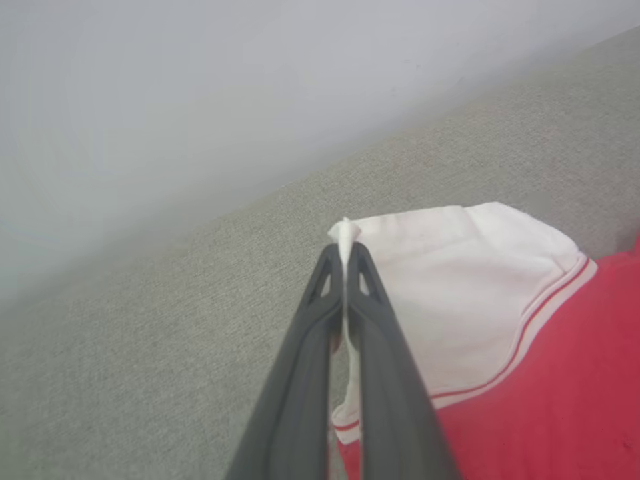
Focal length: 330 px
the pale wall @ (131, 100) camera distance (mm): 327
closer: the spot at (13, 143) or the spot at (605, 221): spot at (605, 221)
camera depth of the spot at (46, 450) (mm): 219
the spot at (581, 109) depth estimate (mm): 295
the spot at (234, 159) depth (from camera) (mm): 419
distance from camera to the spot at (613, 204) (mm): 224
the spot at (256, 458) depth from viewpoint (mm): 52
